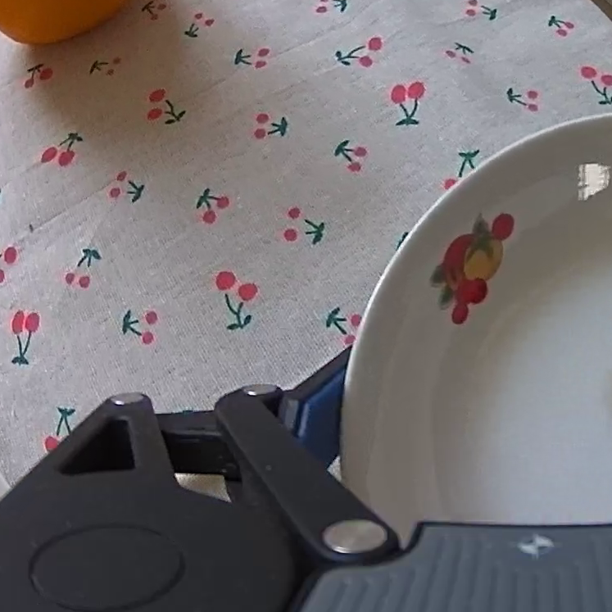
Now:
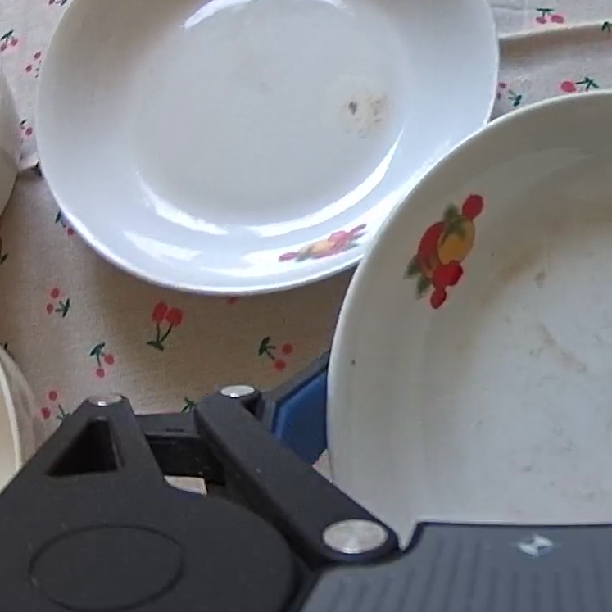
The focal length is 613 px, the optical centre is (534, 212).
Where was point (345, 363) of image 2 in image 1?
moved
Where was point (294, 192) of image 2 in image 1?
out of view
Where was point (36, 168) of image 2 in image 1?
out of view
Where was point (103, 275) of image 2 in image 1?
out of view
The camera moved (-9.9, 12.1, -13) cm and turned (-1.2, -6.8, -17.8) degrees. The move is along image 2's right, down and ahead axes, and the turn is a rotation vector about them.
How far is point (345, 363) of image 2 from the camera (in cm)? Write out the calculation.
Match in image 1: it moved, so can't triangulate
Depth by eye ~ 12.5 cm
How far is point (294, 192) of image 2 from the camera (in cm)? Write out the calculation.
Match in image 1: out of view, so can't triangulate
Depth by eye ~ 22.0 cm
